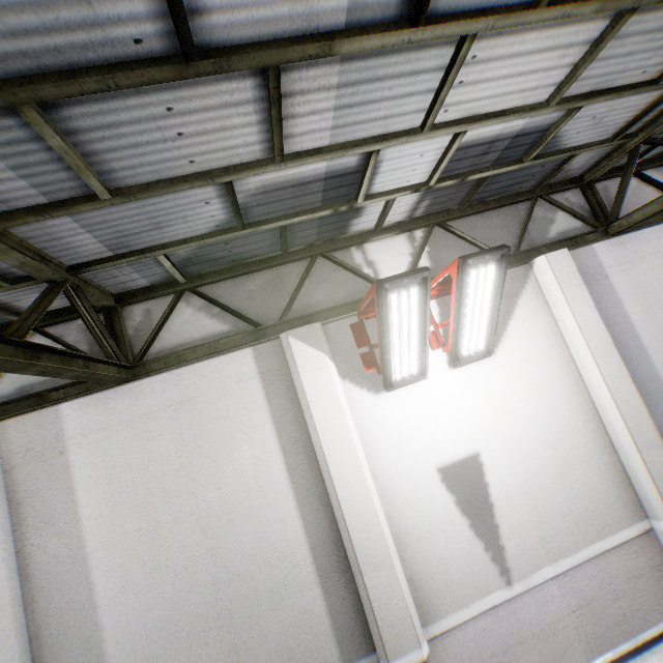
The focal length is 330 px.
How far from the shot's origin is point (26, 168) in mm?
2264

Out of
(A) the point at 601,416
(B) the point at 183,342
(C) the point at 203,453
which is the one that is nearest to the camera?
(C) the point at 203,453

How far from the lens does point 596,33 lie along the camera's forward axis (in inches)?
108

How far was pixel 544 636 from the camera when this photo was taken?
13.3 feet

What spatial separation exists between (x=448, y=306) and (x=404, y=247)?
1.10 meters

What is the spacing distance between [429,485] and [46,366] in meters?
4.27

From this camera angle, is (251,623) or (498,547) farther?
(498,547)

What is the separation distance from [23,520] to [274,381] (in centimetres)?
315

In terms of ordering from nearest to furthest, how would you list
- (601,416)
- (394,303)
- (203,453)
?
(394,303) < (203,453) < (601,416)

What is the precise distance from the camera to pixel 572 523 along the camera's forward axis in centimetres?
439

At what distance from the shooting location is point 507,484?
4.40 m

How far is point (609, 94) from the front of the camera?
3.52 meters

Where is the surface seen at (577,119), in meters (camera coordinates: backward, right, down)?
(-3.91, 2.90, -2.50)

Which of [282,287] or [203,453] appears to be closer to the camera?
[203,453]

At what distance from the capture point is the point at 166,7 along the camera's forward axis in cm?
168

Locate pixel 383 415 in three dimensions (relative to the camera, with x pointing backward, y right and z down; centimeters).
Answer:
(-441, 70, 112)

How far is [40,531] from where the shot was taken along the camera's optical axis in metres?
3.72

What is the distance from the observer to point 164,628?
3.66m

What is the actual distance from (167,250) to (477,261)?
3423mm

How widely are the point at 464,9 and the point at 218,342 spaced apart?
3.93m

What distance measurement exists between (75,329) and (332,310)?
334cm

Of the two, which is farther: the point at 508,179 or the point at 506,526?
the point at 508,179

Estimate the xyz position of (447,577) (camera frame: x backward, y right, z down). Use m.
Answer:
(-4.08, 1.42, 3.03)
